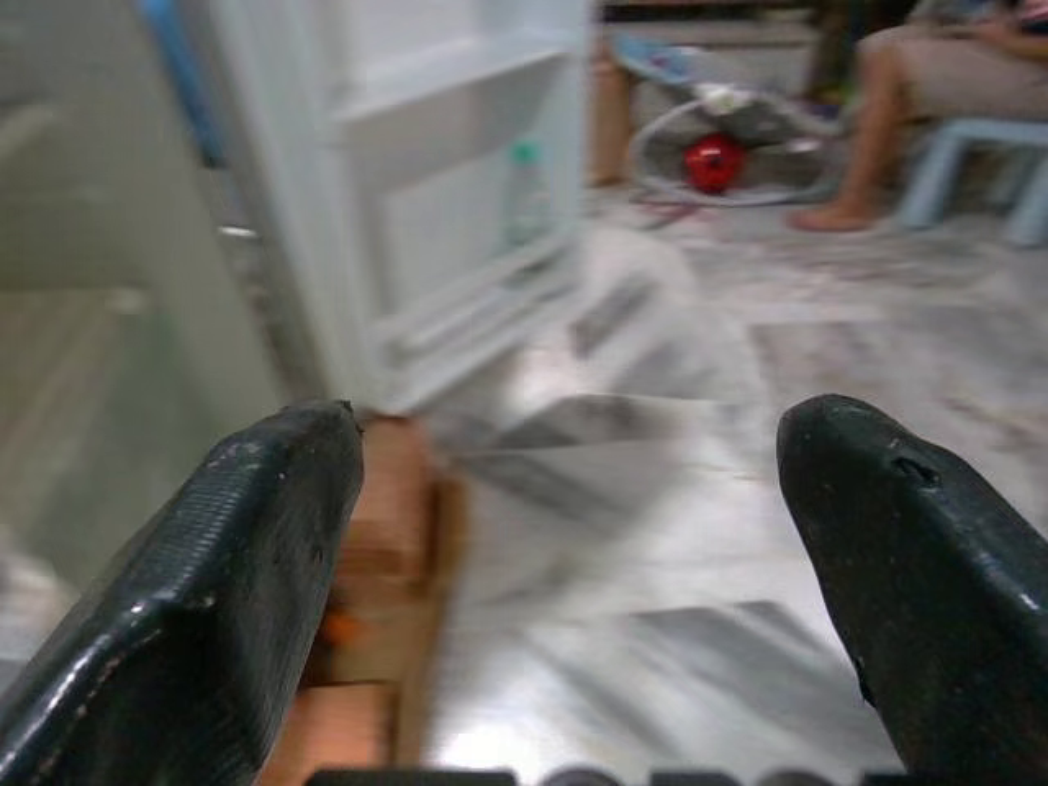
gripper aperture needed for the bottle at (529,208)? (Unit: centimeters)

around 5.6 centimeters

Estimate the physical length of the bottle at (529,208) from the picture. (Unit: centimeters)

around 13.2 centimeters

